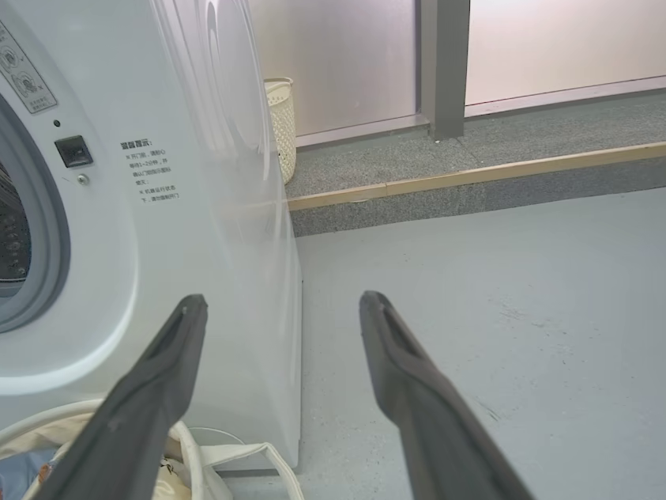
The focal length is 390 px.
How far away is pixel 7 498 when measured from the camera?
33.6 centimetres

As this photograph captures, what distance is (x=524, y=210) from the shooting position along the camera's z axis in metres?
1.02

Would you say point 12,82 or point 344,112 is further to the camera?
point 344,112

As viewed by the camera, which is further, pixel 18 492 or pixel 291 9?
pixel 291 9

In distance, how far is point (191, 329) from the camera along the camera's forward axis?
0.09 meters

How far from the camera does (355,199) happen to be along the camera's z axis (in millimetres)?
996

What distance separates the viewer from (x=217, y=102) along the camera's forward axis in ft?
1.08

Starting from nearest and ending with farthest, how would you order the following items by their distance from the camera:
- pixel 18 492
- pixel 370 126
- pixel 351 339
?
pixel 18 492, pixel 351 339, pixel 370 126

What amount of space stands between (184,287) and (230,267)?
4.7 cm

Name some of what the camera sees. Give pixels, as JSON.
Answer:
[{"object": "pale woven bin", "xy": [281, 123]}]

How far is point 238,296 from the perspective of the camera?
335 millimetres

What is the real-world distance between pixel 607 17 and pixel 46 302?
144.8 cm

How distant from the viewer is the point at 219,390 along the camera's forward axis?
40.3cm

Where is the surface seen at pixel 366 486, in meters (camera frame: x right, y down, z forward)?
(0.041, 0.307, 0.513)

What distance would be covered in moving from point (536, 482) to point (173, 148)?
558mm

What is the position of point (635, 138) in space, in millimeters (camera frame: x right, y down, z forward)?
(719, -268, 1008)

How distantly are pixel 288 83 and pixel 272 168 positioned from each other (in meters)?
0.40

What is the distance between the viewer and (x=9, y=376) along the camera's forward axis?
0.41 meters
